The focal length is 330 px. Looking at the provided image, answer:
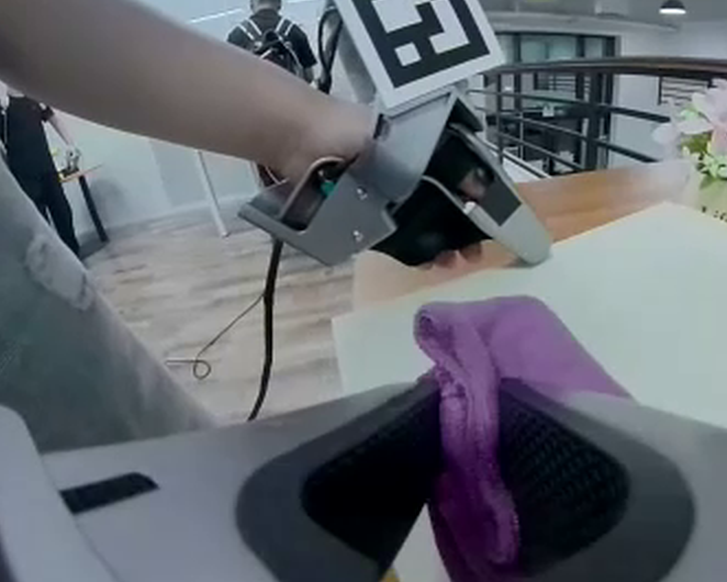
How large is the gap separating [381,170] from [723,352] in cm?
19.8

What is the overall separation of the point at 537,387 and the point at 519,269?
0.133 meters

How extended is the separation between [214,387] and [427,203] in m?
1.454

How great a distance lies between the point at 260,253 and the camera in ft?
7.691

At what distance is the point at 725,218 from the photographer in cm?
20.6

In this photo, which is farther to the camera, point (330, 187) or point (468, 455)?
point (330, 187)

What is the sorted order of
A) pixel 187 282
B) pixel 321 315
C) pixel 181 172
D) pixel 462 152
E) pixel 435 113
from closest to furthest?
1. pixel 435 113
2. pixel 462 152
3. pixel 321 315
4. pixel 187 282
5. pixel 181 172

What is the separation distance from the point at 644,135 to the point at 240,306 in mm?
4699

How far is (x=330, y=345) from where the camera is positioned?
4.751 feet

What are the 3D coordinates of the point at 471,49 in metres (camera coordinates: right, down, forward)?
(0.043, -0.110, 0.121)

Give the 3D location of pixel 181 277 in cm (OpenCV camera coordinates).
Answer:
(-124.4, -5.6, 229.8)

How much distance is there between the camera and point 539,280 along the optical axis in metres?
0.195

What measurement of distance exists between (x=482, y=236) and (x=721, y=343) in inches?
6.13

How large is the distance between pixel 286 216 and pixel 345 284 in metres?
1.624

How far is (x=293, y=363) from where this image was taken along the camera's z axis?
1420 millimetres

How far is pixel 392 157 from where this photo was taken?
0.142m

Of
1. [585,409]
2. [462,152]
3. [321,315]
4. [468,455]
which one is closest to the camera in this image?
[585,409]

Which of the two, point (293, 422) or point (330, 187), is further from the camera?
point (330, 187)

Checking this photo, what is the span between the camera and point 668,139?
0.237 metres

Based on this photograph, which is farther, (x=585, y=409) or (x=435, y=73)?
(x=435, y=73)

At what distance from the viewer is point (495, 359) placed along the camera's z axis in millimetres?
112

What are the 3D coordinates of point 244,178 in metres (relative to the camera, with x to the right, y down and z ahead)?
(-1.223, -1.065, 3.289)

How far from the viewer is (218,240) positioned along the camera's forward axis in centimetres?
269.0
